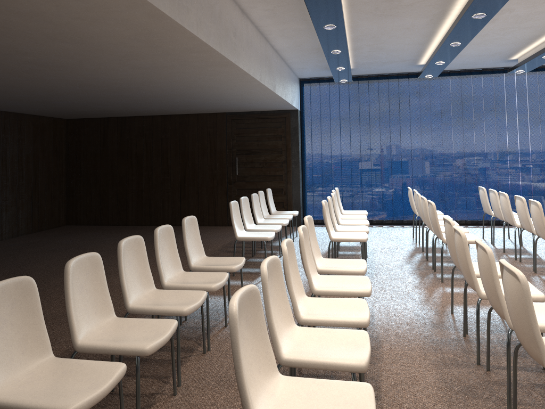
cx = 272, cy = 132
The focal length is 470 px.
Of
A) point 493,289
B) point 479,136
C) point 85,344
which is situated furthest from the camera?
point 479,136

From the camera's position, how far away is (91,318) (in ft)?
8.98

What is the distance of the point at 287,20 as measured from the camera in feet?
19.1

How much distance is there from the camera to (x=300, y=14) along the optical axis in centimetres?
560

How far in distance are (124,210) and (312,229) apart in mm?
7144

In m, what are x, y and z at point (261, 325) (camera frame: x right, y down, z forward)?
(-0.05, 0.85, 2.06)

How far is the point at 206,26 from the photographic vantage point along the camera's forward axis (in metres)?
4.09

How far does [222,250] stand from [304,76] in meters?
4.18

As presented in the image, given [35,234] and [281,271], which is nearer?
[281,271]

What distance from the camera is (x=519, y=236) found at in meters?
7.36

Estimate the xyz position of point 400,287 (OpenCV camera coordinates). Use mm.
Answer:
(1403, 1697, 5112)

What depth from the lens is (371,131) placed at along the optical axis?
976 cm

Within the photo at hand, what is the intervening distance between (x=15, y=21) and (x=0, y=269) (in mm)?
4474

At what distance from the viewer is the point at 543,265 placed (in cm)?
596

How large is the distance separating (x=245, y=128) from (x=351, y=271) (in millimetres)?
6376

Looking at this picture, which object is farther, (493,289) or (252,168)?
(252,168)

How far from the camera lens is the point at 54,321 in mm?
4241

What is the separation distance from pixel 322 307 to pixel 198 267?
1552 mm

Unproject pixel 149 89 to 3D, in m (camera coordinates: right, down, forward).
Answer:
(-1.77, -0.61, 6.68)

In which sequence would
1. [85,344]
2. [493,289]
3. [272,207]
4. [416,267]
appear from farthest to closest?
1. [272,207]
2. [416,267]
3. [493,289]
4. [85,344]

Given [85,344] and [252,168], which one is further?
[252,168]

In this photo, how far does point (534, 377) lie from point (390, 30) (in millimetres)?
4516

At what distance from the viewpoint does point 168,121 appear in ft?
34.1
